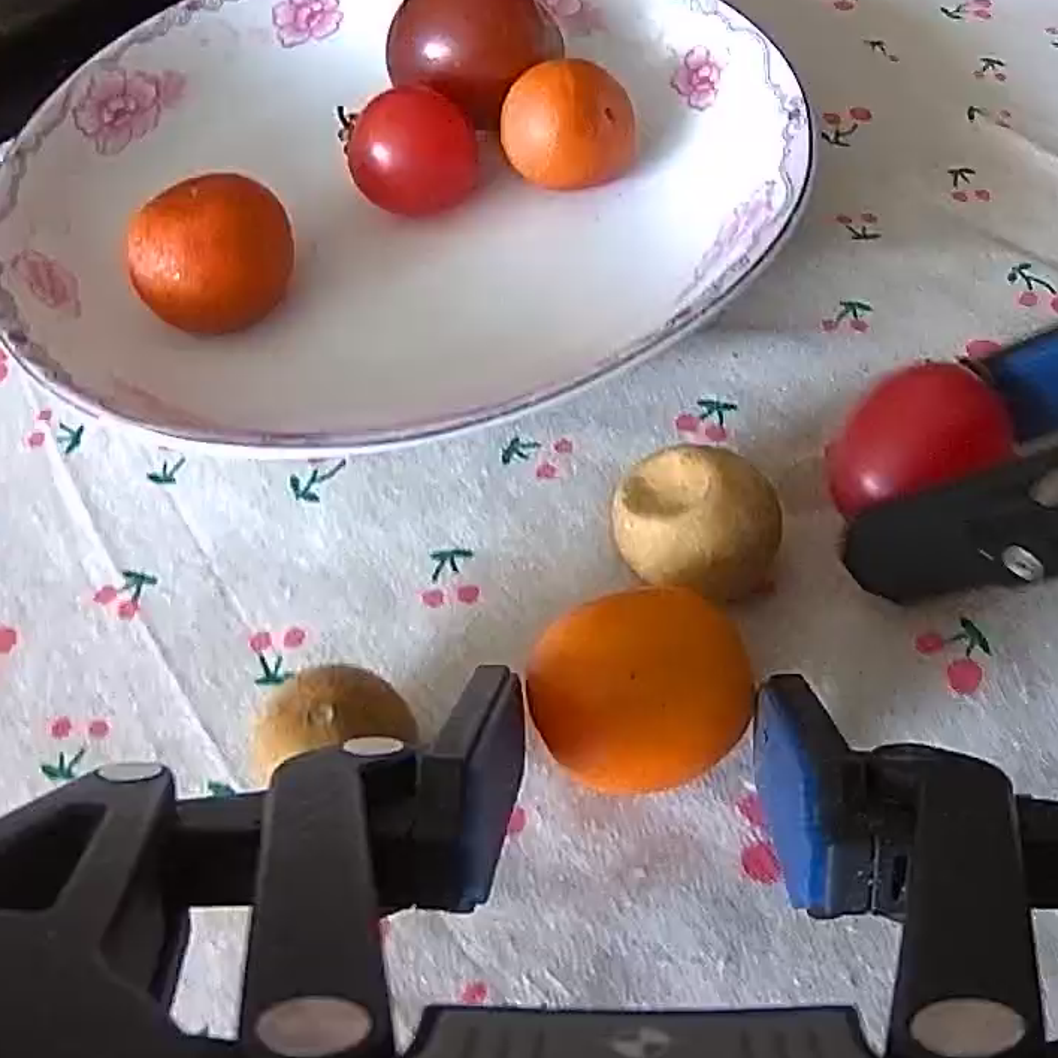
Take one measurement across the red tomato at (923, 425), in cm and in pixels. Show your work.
True size ~ 3.2 cm
Edges: (824, 461), (1000, 398)
Size in pixels = sqrt((1000 - 824)**2 + (461 - 398)**2) = 187 px
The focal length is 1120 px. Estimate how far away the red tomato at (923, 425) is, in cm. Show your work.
Depth = focal length * true size / size in pixels = 1120 * 3.2 / 187 = 19.2 cm
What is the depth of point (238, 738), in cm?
17.1
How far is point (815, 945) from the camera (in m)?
0.149
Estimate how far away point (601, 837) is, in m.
0.161
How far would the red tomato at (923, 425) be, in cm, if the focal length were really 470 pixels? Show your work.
Depth = focal length * true size / size in pixels = 470 * 3.2 / 187 = 8.0 cm
